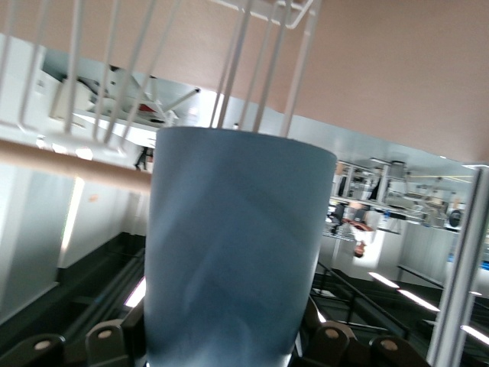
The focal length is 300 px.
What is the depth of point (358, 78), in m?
0.36
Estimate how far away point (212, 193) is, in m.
0.09
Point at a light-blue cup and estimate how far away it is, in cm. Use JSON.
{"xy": [240, 198], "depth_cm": 9.3}
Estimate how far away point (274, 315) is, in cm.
10.3
